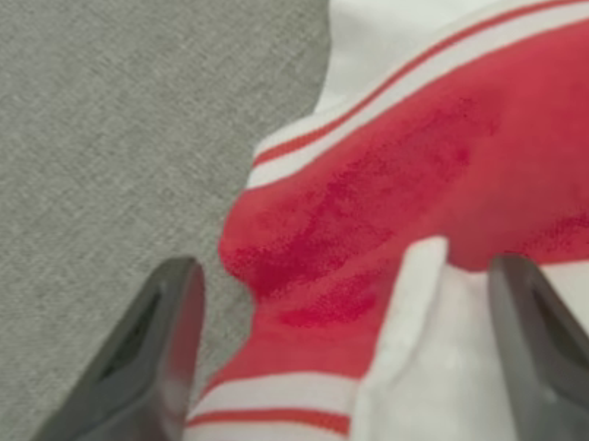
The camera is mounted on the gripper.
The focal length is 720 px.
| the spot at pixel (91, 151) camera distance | 16.3 cm |
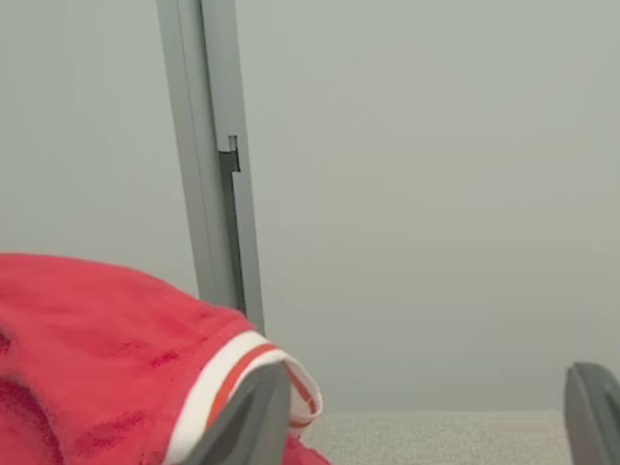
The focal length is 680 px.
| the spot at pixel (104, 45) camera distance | 69.6 cm |
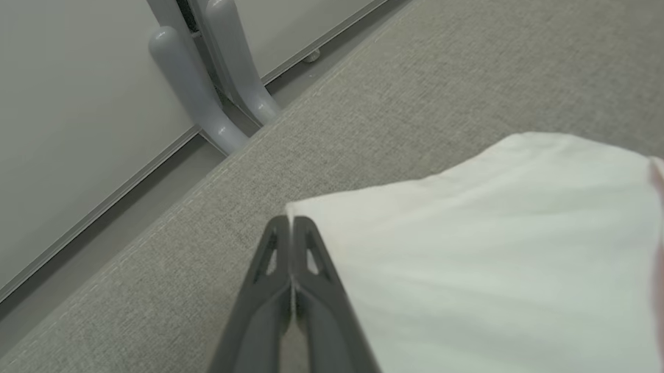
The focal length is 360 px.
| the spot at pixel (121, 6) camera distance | 34.8 cm |
